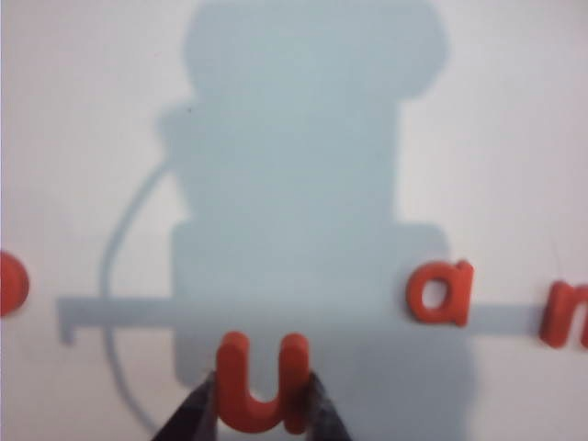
Query: distance from camera to the point at <432, 62>?
[a] 5.3 in
[b] 8.1 in
Result: [a]
Query: distance from camera to the point at <255, 411>?
[a] 3.9 in
[b] 13.1 in
[c] 5.8 in
[d] 8.7 in
Result: [a]
Query: distance from camera to the point at <184, 91>?
[a] 10.3 in
[b] 5.5 in
Result: [b]
Query: distance from camera to the point at <137, 367>?
[a] 3.2 in
[b] 6.2 in
Result: [b]
Query: distance from camera to the point at <548, 322>?
[a] 5.9 in
[b] 1.1 in
[c] 3.4 in
[d] 2.0 in
Result: [a]
Query: distance from camera to the point at <73, 311>?
[a] 6.1 in
[b] 3.6 in
Result: [a]
Query: what depth is the point at <232, 86> at
[a] 9.2 in
[b] 5.5 in
Result: [b]
